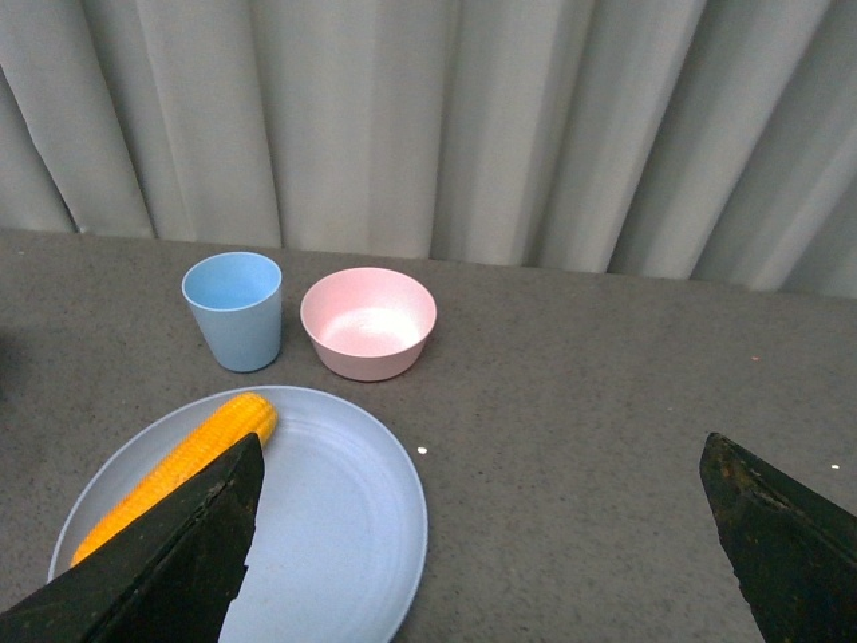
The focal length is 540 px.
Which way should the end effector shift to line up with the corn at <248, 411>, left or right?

left

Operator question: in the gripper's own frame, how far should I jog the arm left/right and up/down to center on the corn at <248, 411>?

5.4 in to the left, 6.8 in down

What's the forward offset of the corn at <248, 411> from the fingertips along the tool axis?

8.8 in

